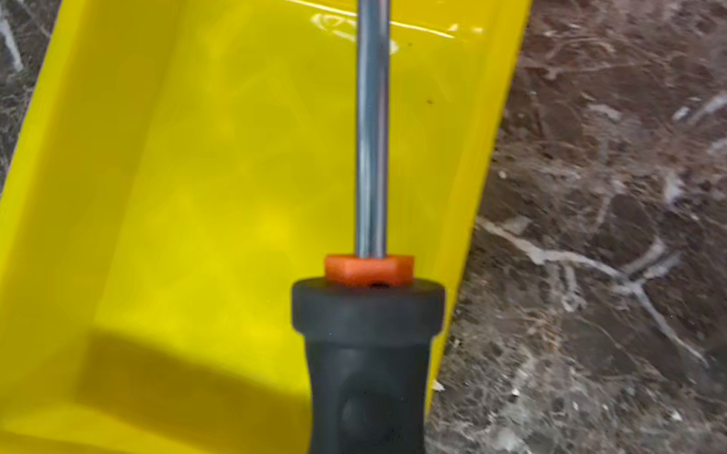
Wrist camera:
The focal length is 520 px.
the surface at <295, 406> distance from lens - 24.3 cm.
nearer the camera, the surface at <616, 366> or the surface at <508, 77> - The surface at <508, 77>.
estimated depth of the surface at <190, 289> - 25.8 cm.
